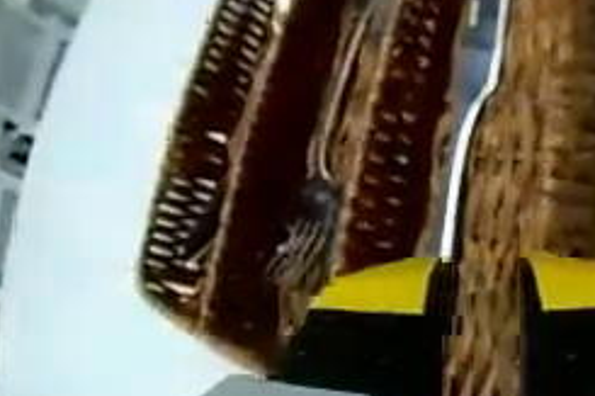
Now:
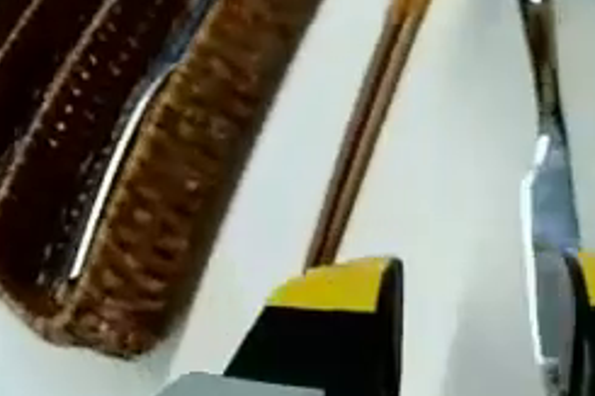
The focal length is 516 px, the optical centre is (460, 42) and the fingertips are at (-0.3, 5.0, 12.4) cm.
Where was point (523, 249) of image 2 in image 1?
out of view
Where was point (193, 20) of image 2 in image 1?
[489, 35]
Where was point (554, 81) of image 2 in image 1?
out of view
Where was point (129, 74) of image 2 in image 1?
[428, 117]
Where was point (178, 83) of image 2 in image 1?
[560, 115]
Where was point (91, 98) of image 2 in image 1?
[393, 160]
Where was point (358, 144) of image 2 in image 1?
out of view
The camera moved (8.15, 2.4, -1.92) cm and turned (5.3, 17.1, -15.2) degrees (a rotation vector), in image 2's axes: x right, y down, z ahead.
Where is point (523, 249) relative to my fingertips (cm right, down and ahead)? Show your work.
Same point in image 1: out of view, so can't triangulate
Estimated depth ≈ 16.9 cm
Right of the camera ≈ 2.2 cm
Down from the camera ≈ 7.2 cm
From the fingertips = (right, down, depth) - fingertips = (2.2, 7.2, 16.9) - (-0.3, 5.0, 12.4) = (2.5, 2.2, 4.5) cm
Is that point where the fingertips would close? no
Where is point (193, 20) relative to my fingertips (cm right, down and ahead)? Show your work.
Same point in image 1: (489, 35)
Lens distortion: too large to triangulate
Estimated depth ≈ 25.6 cm
Right of the camera ≈ -14.7 cm
Down from the camera ≈ -1.2 cm
From the fingertips = (right, down, depth) - fingertips = (-14.7, -1.2, 25.6) - (-0.3, 5.0, 12.4) = (-14.4, -6.2, 13.2) cm
Is that point where the fingertips would close? no
